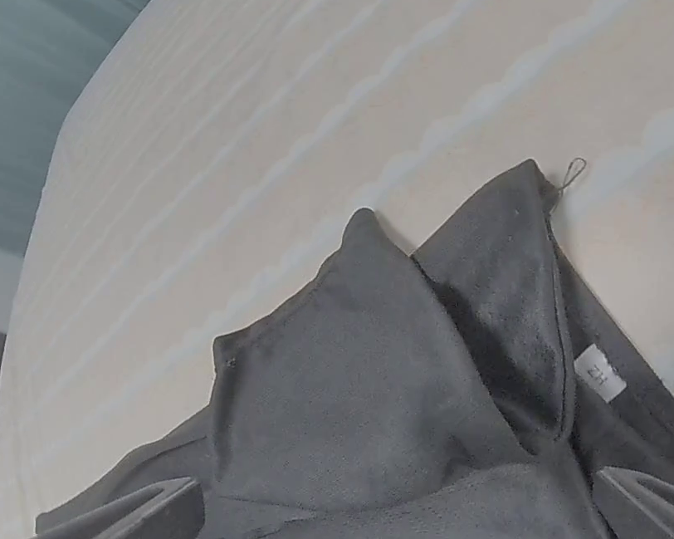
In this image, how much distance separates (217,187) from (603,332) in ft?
1.023

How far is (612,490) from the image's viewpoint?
7.5 cm

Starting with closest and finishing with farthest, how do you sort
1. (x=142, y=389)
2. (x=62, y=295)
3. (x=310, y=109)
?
(x=310, y=109)
(x=142, y=389)
(x=62, y=295)

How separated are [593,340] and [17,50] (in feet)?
6.405

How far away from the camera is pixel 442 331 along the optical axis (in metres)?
0.168

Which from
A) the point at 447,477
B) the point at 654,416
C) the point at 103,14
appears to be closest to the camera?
the point at 654,416

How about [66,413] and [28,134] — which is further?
[28,134]

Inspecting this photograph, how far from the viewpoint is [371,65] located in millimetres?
275

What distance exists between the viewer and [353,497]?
176 mm

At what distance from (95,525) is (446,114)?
22.6cm

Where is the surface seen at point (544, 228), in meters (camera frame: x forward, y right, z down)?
(0.158, 0.082, -0.016)

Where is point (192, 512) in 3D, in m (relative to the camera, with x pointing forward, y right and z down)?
(0.089, -0.034, 0.055)

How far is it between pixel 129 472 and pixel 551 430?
323mm

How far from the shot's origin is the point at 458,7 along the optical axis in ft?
0.784

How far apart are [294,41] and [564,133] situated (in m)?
0.272

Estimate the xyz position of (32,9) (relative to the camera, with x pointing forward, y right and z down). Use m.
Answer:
(1.211, -1.092, -0.896)

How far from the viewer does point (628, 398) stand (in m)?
0.127

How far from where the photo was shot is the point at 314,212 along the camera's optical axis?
0.267 m

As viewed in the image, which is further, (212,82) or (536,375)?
(212,82)

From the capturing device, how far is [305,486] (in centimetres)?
19.3

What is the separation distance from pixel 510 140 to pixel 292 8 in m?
0.306

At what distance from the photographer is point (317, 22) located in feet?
1.127

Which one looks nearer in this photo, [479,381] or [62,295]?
[479,381]
